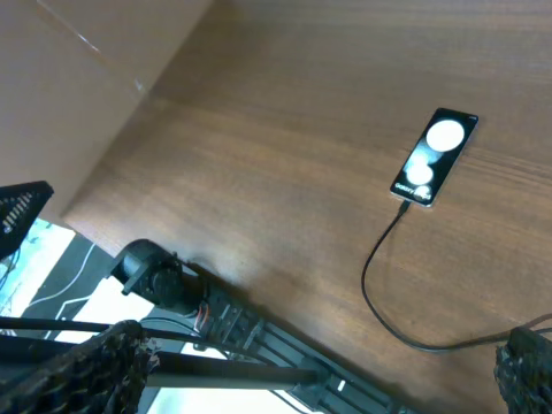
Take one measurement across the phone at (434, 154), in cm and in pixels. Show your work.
Physical span ~ 6.7 cm
Edge pixels: (416, 144), (452, 164)
Span in the image = sqrt((452 - 416)**2 + (164 - 144)**2) = 41 px
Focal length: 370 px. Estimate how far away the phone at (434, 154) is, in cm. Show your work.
Distance from the camera = focal length * physical span / span in the image = 370 * 6.7 / 41 = 60.5 cm
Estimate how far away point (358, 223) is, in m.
0.581
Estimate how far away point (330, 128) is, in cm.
69.1
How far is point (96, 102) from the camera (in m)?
0.923
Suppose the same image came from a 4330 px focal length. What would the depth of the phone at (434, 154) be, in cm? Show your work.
Distance from the camera = focal length * physical span / span in the image = 4330 * 6.7 / 41 = 707.6 cm
